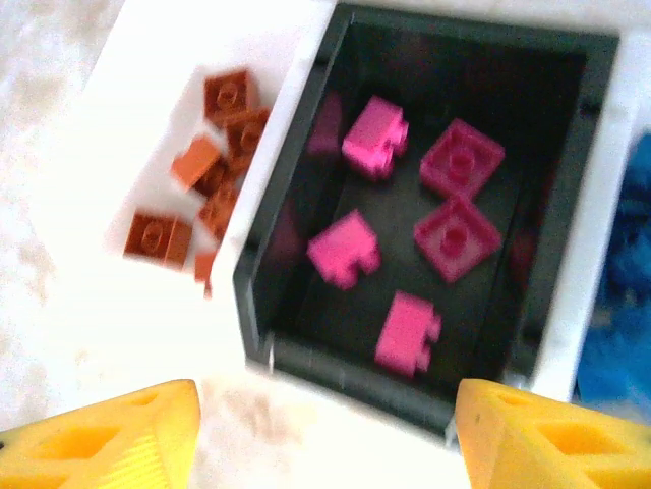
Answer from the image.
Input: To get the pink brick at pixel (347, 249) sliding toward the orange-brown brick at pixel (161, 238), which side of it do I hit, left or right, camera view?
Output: right
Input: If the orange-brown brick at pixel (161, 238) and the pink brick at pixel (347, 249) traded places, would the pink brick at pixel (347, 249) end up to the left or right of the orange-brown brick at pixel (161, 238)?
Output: left
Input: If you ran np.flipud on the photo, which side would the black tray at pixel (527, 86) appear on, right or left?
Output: right
